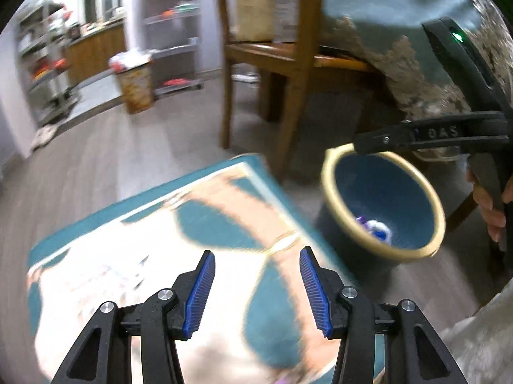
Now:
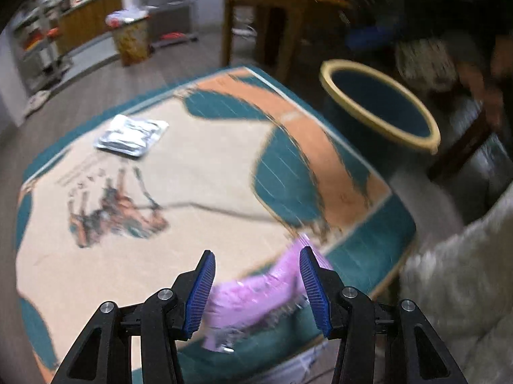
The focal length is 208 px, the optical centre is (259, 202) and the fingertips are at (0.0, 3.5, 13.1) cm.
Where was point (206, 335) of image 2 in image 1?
out of view
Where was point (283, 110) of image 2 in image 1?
[277, 234]
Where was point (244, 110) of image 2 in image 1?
[237, 234]
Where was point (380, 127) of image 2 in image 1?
[374, 247]
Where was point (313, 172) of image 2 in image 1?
[298, 316]
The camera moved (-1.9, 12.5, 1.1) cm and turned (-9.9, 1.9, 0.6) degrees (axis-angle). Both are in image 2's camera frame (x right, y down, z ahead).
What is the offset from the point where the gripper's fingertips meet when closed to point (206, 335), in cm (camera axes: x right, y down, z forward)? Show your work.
Match in image 1: out of view, so can't triangulate
Depth by eye ≈ 13.2 cm
Right of the camera ≈ -4.1 cm
Down from the camera ≈ 10.2 cm
Offset = (right, down, depth) - fingertips = (-4.1, 10.2, 13.2) - (0.0, 3.5, 13.1) = (-4.1, 6.7, 0.1) cm
Would closing now pinch that exact spot? no
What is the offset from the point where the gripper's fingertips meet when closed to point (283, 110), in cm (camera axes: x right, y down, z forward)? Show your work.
Match in image 1: (277, 234)
Lens distortion: too large to triangulate
Depth by eye ≈ 27.6 cm
Right of the camera ≈ 3.4 cm
Down from the camera ≈ -13.3 cm
Offset = (right, down, depth) - fingertips = (3.4, -13.3, 27.6) - (0.0, 3.5, 13.1) = (3.4, -16.8, 14.5) cm
Would closing now pinch that exact spot? no
